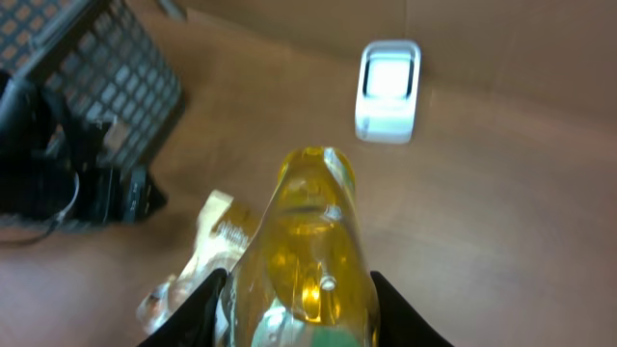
### Say which is nearer to the lens: pixel [190, 200] or pixel [537, 207].
The nearer one is pixel [537, 207].

### What is the direct line distance between pixel [537, 207] and pixel [199, 113]? I need it in metres.
~0.624 m

### Distance of pixel [475, 132] from the lens? I need it in metres.
0.500 m from the camera.

### From this vantage point, how far off is pixel [199, 113]? I need it in metres.
The depth is 0.666 m.

### ok so pixel [330, 138] and pixel [512, 227], which one is further away from the camera in this shot
My answer is pixel [330, 138].

### Distance between pixel [330, 138] and pixel [512, 227] please
I need it in metres.
Looks like 0.309 m.

### Any idea how far pixel [466, 62] is from pixel [190, 200]? I need it in metres.
0.515 m

